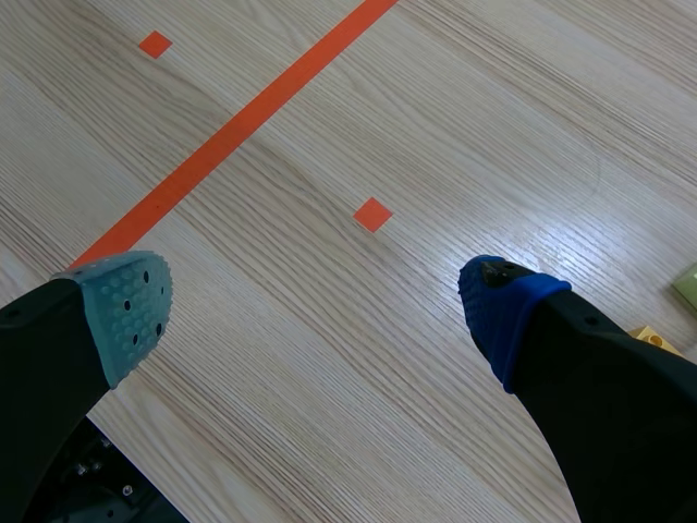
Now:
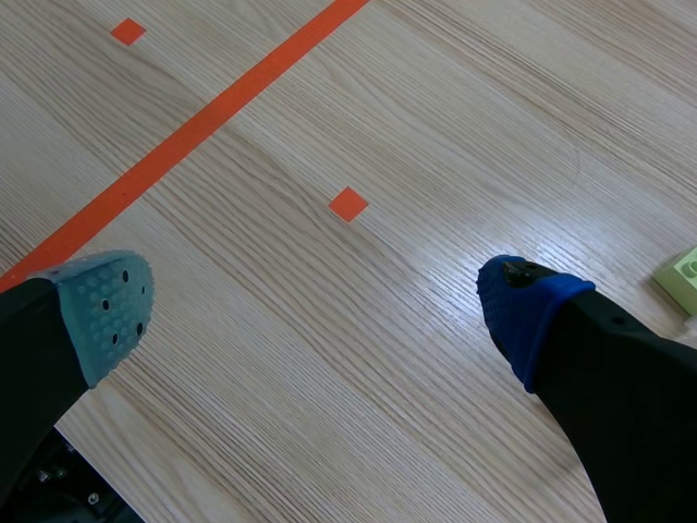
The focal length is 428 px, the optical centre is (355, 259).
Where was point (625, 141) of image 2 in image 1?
[646, 147]
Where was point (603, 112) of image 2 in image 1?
[624, 118]
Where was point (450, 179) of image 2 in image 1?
[472, 188]
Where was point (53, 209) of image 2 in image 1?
[91, 222]
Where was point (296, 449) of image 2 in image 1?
[327, 452]
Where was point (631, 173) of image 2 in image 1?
[651, 180]
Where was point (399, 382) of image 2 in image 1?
[423, 389]
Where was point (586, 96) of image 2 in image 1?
[607, 102]
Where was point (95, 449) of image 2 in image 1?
[139, 451]
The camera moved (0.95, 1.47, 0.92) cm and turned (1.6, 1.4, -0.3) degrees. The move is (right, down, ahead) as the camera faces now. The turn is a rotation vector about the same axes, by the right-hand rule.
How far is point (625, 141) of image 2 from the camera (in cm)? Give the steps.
Same point in image 1: (646, 147)
Lens distortion: small
Without the rotation = (646, 147) rotated by (-1.6, -1.4, 0.3) degrees = (630, 163)
Shift in y = 163 - 141 = 22 px
Pixels from centre = 163 - 259 = -96 px
Depth = (focal length * move down - pixels from centre * move ahead) / shift = (428 * 1.47 - (-96) * 0.92) / 22 = (629.16 - (-88.32)) / 22 = 717.48 / 22 = 32.6 cm
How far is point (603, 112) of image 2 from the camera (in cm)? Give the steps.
Same point in image 1: (624, 118)
Lens distortion: small
Without the rotation = (624, 118) rotated by (-1.6, -1.4, 0.3) degrees = (608, 134)
Shift in y = 134 - 112 = 22 px
Pixels from centre = 134 - 259 = -125 px
Depth = (focal length * move down - pixels from centre * move ahead) / shift = (428 * 1.47 - (-125) * 0.92) / 22 = (629.16 - (-115)) / 22 = 744.16 / 22 = 33.8 cm
